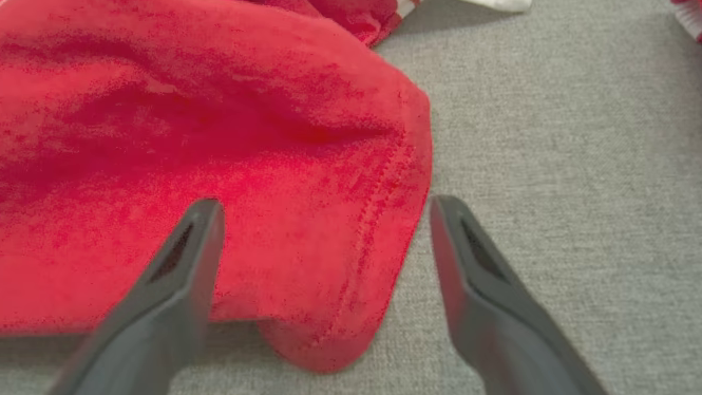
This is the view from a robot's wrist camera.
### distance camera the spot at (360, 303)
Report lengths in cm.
~14.5 cm

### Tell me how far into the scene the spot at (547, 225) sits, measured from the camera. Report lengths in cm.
~16.8 cm

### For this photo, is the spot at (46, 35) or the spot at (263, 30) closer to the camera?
the spot at (46, 35)

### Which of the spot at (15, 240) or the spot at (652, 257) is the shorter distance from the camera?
the spot at (15, 240)

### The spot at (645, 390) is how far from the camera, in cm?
~14.1 cm

